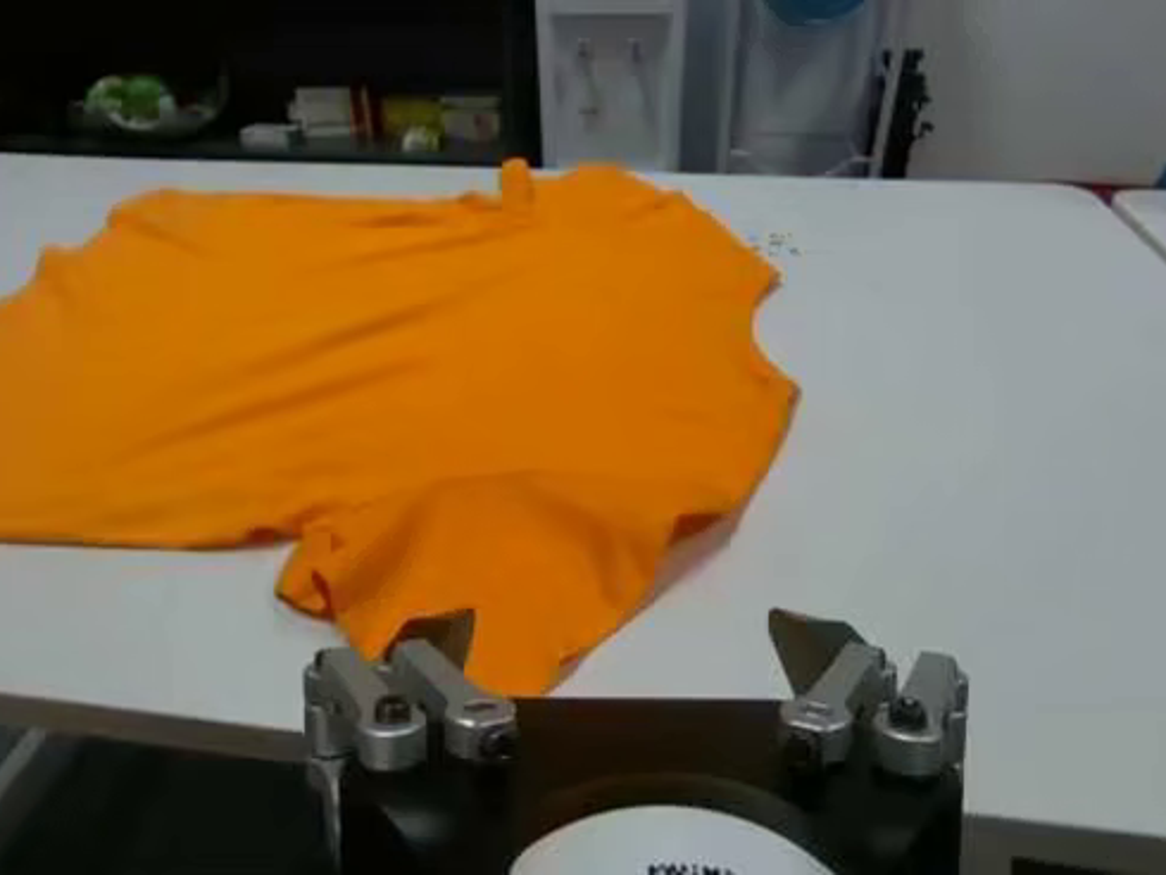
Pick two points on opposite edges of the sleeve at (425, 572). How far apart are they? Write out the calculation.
Real size ≈ 15.3 cm
Edge pixels: (291, 559), (646, 595)
Apparent size = √((646 - 291)² + (595 - 559)²) = 357 px
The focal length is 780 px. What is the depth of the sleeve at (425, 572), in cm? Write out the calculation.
Depth = focal length × real size / apparent size = 780 × 15.3 / 357 = 33.4 cm
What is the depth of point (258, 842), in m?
1.030
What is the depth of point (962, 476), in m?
0.381
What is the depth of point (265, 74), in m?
2.025
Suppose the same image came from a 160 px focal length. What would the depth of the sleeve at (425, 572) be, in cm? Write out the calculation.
Depth = focal length × real size / apparent size = 160 × 15.3 / 357 = 6.9 cm
